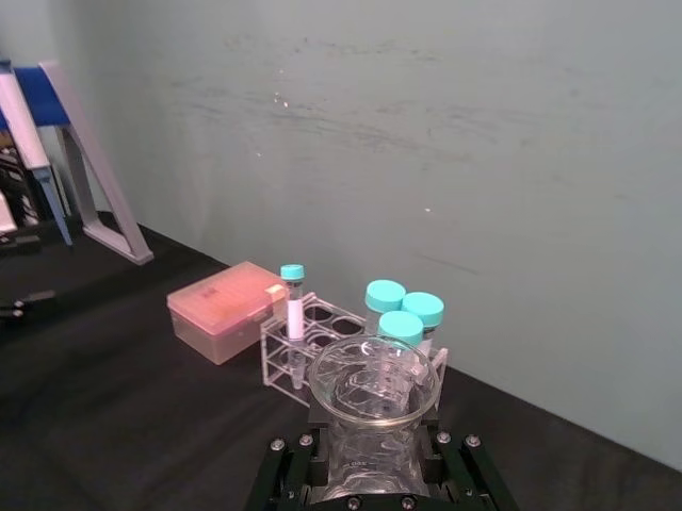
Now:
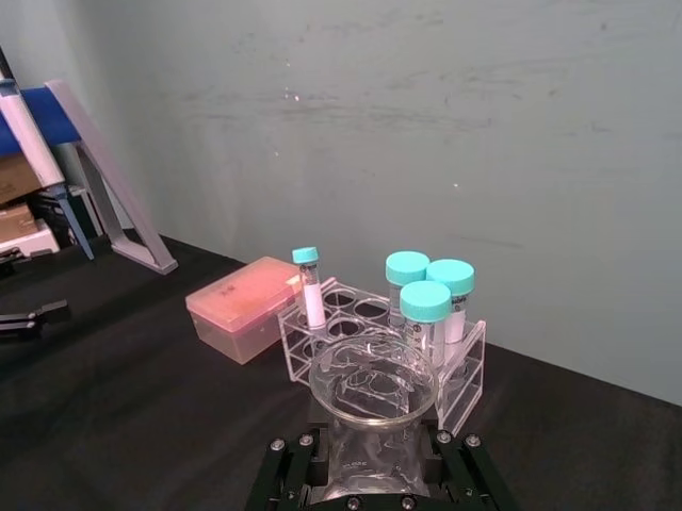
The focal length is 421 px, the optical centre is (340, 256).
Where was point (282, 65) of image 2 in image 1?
[276, 71]
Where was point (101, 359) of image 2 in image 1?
[76, 347]
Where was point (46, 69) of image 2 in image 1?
[17, 27]
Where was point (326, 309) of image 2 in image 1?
[305, 322]
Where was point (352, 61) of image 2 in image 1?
[344, 79]
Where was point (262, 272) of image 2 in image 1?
[244, 277]
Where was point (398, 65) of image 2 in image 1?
[387, 91]
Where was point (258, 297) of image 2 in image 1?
[239, 303]
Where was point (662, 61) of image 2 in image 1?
[617, 130]
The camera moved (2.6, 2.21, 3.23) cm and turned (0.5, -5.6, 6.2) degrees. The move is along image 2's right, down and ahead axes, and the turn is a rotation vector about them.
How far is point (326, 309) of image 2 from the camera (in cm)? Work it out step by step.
Same point in image 1: (305, 322)
Lens distortion: small
Without the rotation = (305, 322) rotated by (-0.5, 5.6, -6.2) degrees = (354, 327)
Shift in x = 354 - 326 = 28 px
Pixels from centre = 354 - 340 = 14 px
Depth = (focal length * move right - pixels from centre * move ahead) / shift = (421 * 2.6 - 14 * 3.23) / 28 = (1094.6 - 45.22) / 28 = 1049.38 / 28 = 37.5 cm
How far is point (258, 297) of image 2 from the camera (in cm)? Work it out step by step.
Same point in image 1: (239, 303)
Lens distortion: small
Without the rotation = (239, 303) rotated by (-0.5, 5.6, -6.2) degrees = (287, 314)
Shift in x = 287 - 258 = 29 px
Pixels from centre = 287 - 340 = -53 px
Depth = (focal length * move right - pixels from centre * move ahead) / shift = (421 * 2.6 - (-53) * 3.23) / 29 = (1094.6 - (-171.19)) / 29 = 1265.79 / 29 = 43.6 cm
